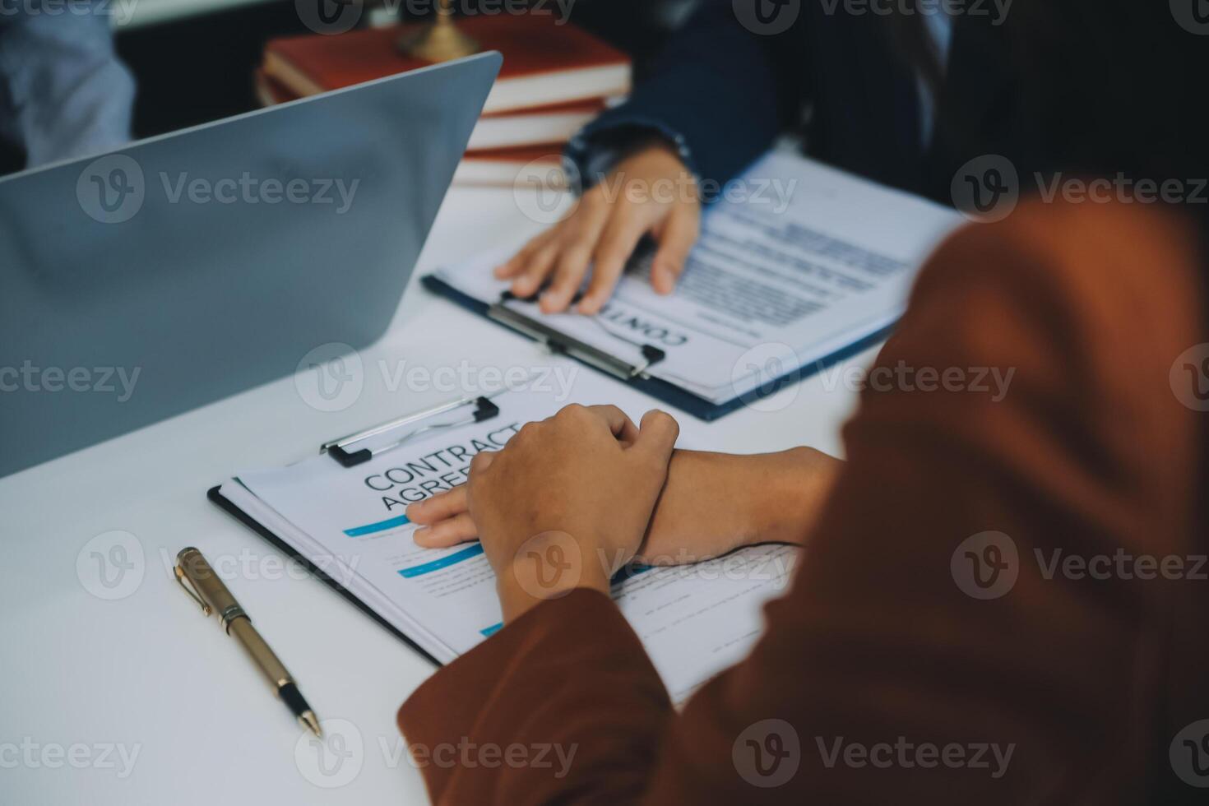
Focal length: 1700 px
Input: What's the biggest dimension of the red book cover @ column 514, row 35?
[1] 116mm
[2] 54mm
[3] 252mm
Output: [3]
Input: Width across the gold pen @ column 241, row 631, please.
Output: 11mm
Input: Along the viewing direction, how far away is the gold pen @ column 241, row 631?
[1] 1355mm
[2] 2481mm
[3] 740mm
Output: [3]
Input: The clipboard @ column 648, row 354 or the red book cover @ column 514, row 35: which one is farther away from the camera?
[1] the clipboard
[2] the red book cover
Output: [2]
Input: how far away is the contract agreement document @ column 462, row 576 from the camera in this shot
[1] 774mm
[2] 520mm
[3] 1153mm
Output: [1]
